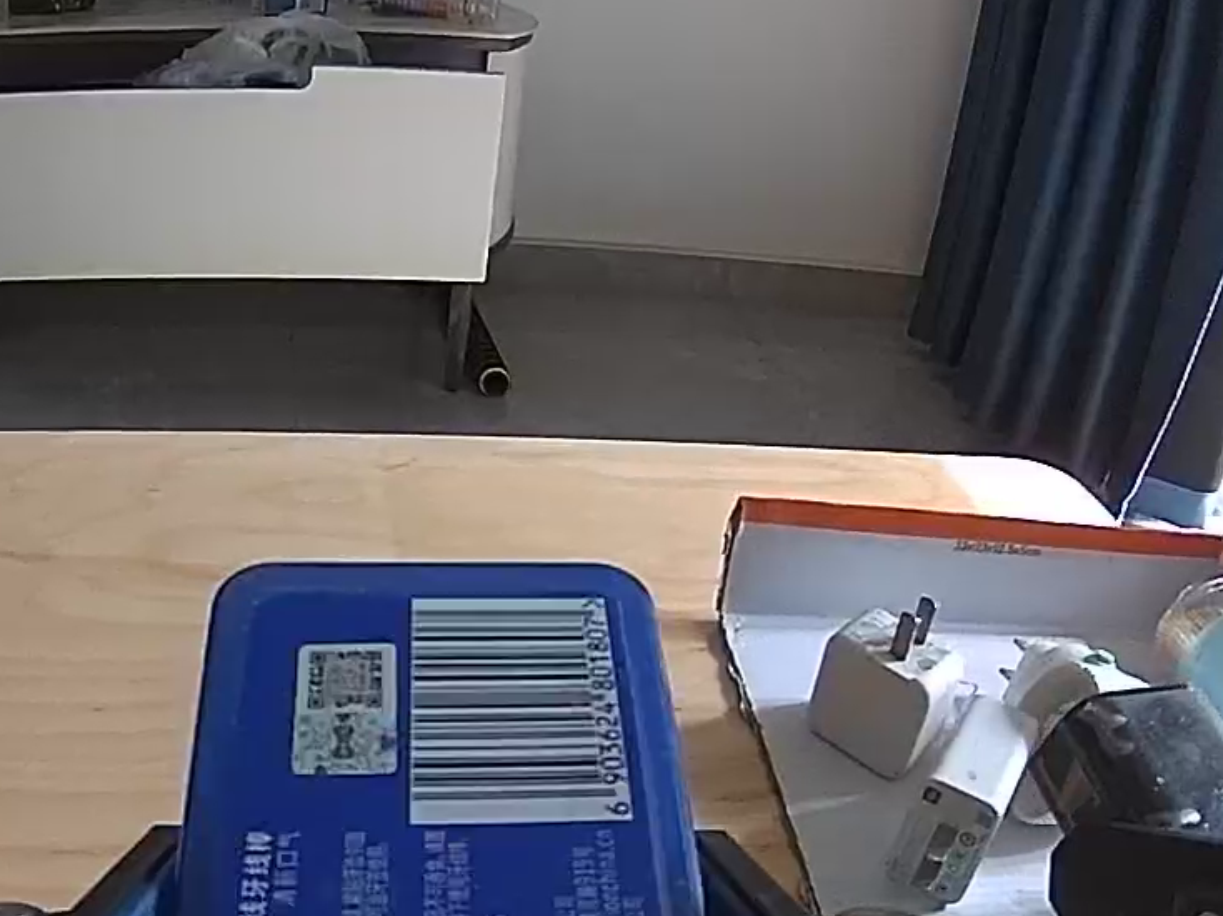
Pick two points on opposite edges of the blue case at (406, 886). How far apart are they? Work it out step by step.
Physical size ≈ 5.1 cm
Endpoints: (178, 888), (700, 885)
Size in the image = √((700 − 178)² + (888 − 885)²) = 522 px
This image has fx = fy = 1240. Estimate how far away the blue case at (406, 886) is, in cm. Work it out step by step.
Depth = focal length × physical size / size in the image = 1240 × 5.1 / 522 = 12.1 cm
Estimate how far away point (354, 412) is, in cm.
137.8
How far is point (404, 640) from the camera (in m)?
0.140
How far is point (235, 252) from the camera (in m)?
1.217
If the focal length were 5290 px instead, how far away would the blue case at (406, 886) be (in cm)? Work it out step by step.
Depth = focal length × physical size / size in the image = 5290 × 5.1 / 522 = 51.7 cm
